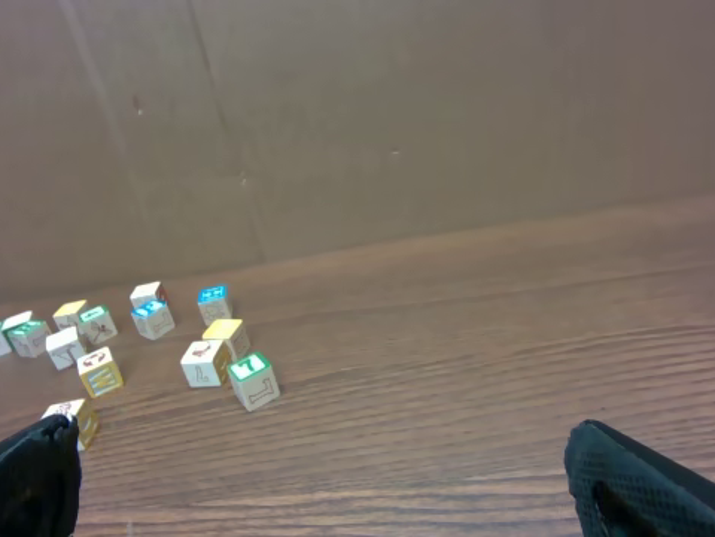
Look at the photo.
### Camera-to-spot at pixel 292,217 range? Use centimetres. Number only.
62.3

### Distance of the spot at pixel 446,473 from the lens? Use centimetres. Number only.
30.2

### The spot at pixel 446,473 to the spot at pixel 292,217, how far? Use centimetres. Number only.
40.0

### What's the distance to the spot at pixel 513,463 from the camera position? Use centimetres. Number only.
30.1

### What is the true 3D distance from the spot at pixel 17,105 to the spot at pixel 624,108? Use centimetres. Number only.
72.1

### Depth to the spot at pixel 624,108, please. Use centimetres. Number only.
55.7

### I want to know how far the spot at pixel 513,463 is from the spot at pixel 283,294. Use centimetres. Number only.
32.5

